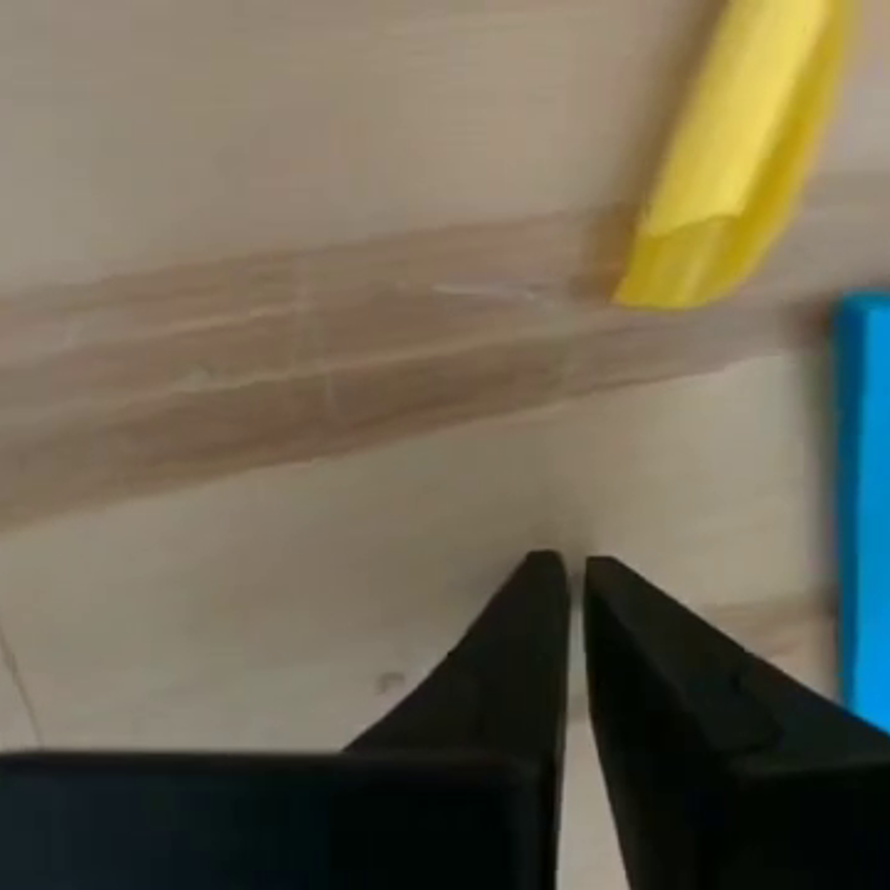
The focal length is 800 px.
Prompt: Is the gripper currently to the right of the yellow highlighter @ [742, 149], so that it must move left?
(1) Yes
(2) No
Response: 2

